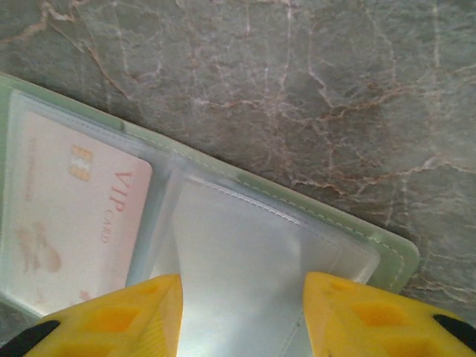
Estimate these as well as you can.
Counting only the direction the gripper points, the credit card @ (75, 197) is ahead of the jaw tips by 2 cm.
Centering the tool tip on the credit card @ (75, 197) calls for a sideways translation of 6 cm left.
